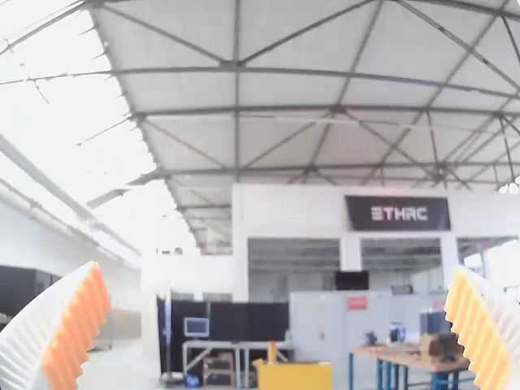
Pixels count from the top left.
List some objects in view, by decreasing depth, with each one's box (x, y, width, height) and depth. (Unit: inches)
black banner: [345, 196, 106, 36], 198.9 in
black partition panel: [171, 301, 38, 71], 187.2 in
computer monitor: [184, 317, 26, 21], 183.5 in
black partition panel: [210, 302, 39, 39], 183.4 in
black partition panel: [248, 303, 40, 38], 182.3 in
red sign: [347, 296, 21, 14], 181.7 in
white metal cabinet: [290, 292, 155, 96], 178.6 in

